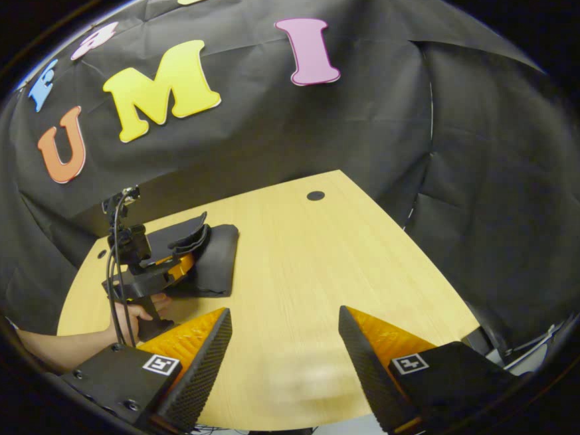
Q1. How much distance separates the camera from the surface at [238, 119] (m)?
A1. Its depth is about 0.550 metres.

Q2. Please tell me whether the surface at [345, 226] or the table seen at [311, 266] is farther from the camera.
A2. The more distant is the surface at [345, 226].

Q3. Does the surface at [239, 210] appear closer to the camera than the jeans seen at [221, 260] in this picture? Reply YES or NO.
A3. NO

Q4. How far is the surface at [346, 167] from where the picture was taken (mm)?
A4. Approximately 767 millimetres.

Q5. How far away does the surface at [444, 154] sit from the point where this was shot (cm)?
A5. Estimated at 67.3 centimetres.

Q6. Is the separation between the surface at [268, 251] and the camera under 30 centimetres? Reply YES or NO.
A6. NO

